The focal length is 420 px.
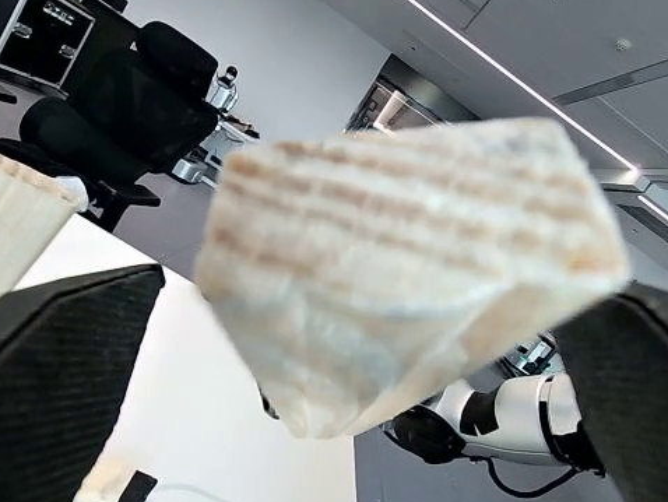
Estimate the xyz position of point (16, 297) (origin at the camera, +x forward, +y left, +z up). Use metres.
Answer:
(0.069, 0.051, -0.007)

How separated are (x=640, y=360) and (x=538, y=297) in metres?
0.017

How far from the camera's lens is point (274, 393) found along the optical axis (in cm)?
10.7

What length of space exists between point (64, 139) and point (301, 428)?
157.1cm

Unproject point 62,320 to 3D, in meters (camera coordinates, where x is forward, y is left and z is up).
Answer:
(0.066, 0.041, -0.011)

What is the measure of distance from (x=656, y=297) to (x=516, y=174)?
0.031 meters

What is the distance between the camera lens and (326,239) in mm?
87

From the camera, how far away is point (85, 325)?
0.236 feet

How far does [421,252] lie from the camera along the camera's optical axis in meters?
0.078

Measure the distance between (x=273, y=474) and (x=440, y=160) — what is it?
1.484 feet

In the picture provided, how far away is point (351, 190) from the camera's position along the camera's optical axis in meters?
0.088

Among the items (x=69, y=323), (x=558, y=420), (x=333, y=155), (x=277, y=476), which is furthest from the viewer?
(x=277, y=476)

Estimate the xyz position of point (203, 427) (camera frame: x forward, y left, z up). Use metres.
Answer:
(0.449, 0.137, -0.185)

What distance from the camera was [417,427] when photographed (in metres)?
0.393

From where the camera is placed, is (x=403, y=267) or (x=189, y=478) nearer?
(x=403, y=267)

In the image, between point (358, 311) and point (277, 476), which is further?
point (277, 476)

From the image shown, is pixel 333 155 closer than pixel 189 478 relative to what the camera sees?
Yes

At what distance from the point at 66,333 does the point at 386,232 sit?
0.056 metres

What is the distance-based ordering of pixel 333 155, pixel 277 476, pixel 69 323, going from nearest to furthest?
pixel 69 323 < pixel 333 155 < pixel 277 476

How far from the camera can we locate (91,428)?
0.244 ft

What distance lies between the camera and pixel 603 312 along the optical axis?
73 millimetres

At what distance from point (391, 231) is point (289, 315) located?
0.096 ft

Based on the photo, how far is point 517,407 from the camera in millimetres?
353
